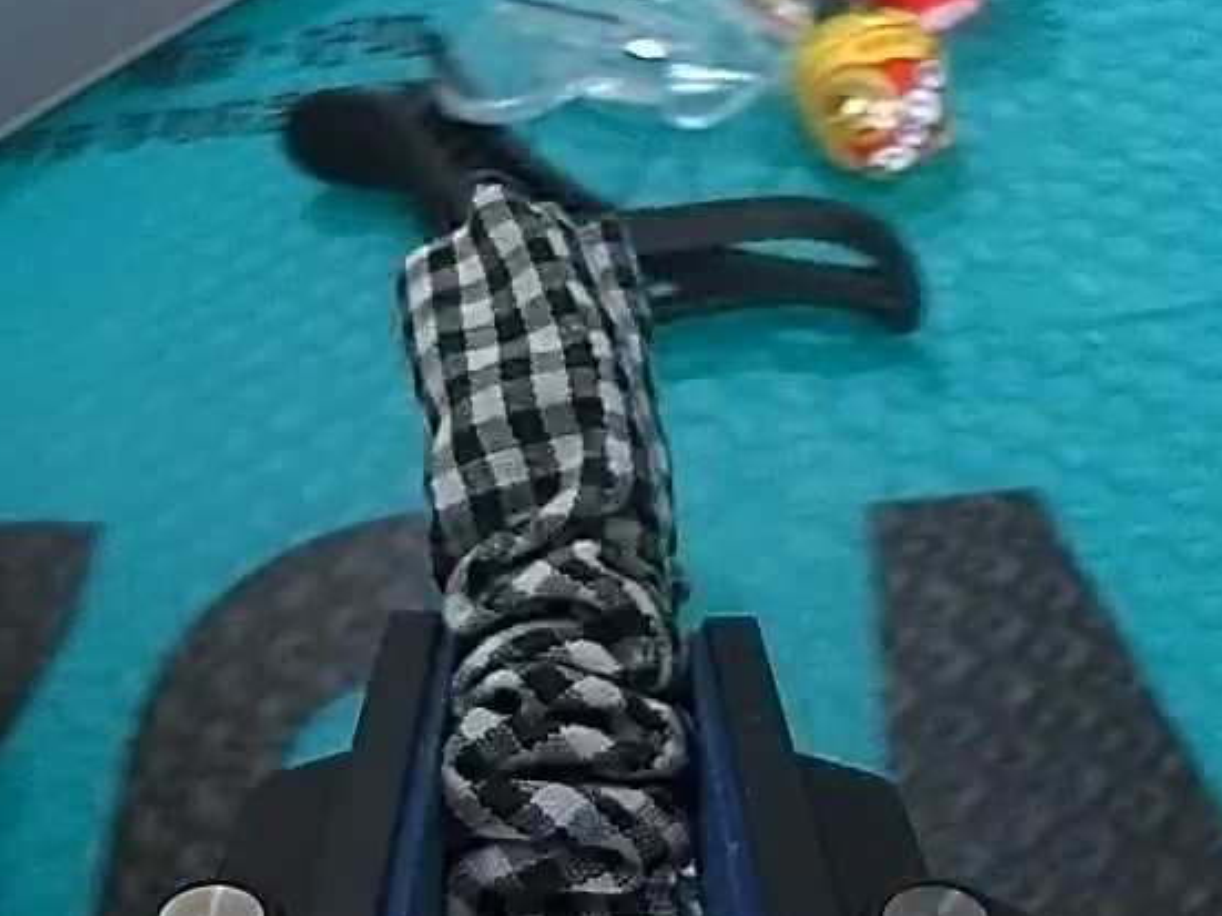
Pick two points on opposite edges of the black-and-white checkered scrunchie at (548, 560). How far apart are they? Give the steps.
True size ≈ 1.9 cm
Edges: (456, 659), (687, 654)
Apparent size = sqrt((687 - 456)^2 + (659 - 654)^2) = 231 px
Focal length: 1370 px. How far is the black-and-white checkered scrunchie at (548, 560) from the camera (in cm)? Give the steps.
Distance = focal length * true size / apparent size = 1370 * 1.9 / 231 = 11.3 cm
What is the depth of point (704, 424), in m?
0.19
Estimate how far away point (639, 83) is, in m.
0.22
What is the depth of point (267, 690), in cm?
17.7
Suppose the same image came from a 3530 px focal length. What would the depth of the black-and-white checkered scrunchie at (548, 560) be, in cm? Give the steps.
Distance = focal length * true size / apparent size = 3530 * 1.9 / 231 = 29.0 cm
